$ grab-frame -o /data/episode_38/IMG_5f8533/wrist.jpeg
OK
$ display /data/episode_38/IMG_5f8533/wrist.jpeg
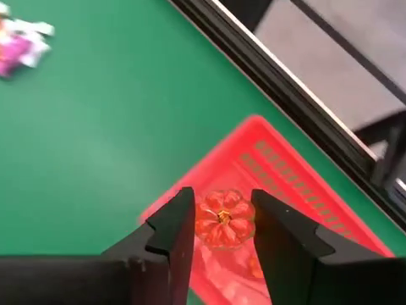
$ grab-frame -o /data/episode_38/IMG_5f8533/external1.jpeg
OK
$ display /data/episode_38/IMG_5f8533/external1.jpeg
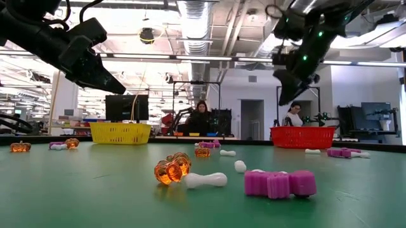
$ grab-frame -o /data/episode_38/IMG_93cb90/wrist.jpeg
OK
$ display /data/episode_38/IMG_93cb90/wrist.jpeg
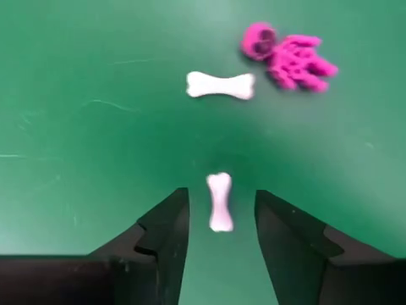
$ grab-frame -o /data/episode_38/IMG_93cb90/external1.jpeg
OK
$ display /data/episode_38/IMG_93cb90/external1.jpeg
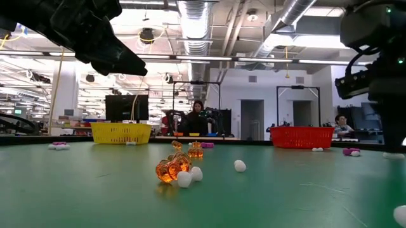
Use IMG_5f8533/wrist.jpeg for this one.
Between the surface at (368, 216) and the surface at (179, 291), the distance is 0.238 m.
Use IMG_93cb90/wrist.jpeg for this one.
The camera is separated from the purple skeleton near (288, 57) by 0.097 m.
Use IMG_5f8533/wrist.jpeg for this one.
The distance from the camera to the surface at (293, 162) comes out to 0.195 m.
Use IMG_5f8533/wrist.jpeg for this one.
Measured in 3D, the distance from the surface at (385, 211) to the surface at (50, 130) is 0.305 m.
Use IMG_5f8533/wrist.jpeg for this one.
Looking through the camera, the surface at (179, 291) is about 0.080 m away.
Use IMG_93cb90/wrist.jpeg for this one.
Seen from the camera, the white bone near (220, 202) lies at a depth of 0.113 m.
